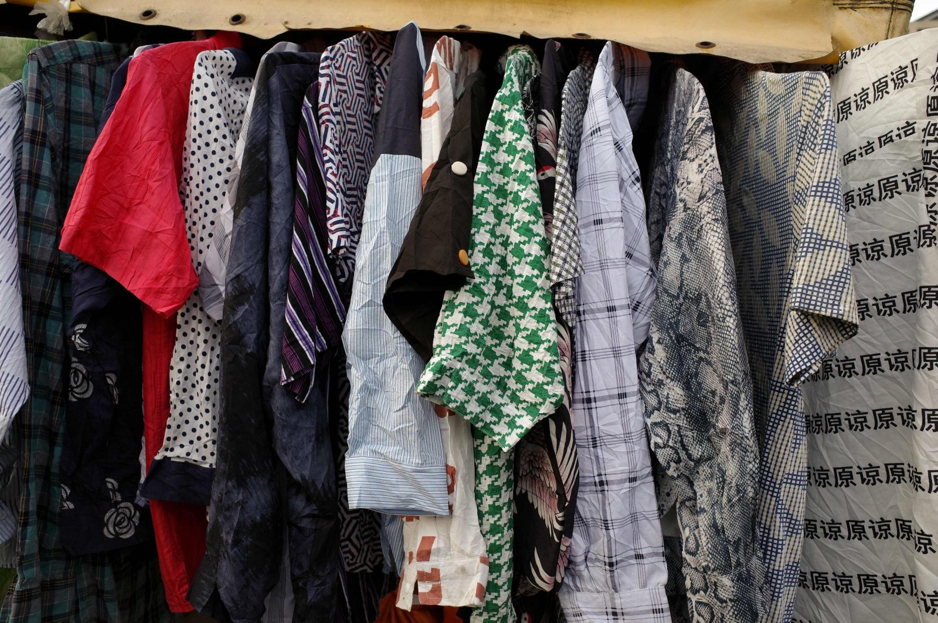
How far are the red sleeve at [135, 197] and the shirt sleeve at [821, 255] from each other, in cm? 77.5 cm
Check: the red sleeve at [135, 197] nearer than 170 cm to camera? yes
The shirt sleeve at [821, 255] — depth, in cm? 78.9 cm
